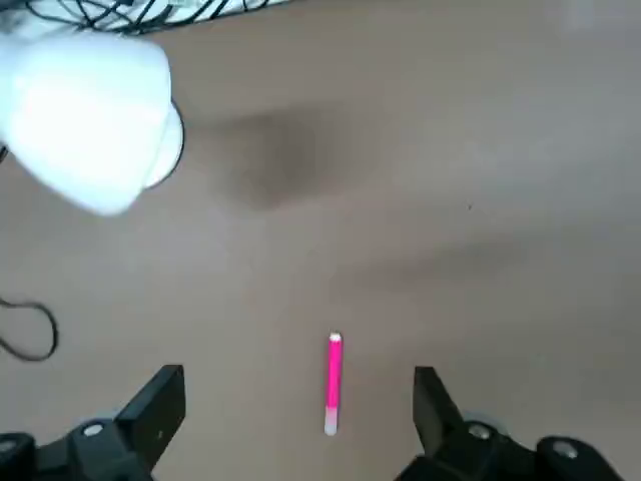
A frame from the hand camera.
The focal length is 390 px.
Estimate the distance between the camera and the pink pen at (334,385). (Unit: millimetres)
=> 500 millimeters
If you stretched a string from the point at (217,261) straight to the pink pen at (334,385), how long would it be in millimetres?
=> 219 millimeters
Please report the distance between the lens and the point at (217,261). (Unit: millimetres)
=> 501 millimeters
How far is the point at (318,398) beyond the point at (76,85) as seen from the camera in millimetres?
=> 306 millimeters
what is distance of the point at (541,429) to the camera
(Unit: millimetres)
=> 515 millimeters
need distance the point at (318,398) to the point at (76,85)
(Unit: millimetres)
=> 437 millimeters
